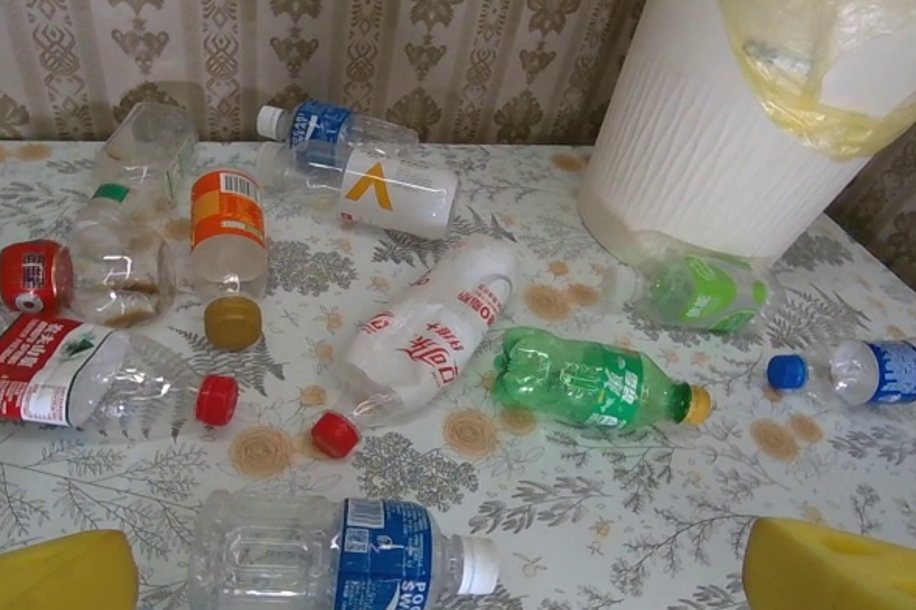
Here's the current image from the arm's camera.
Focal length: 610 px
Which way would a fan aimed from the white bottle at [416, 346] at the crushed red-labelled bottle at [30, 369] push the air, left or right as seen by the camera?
left

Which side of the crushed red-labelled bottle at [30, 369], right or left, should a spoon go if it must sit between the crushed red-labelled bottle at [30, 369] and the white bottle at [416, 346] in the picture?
right

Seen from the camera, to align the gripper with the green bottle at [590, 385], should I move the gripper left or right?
right

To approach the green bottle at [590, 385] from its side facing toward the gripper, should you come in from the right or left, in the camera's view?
left

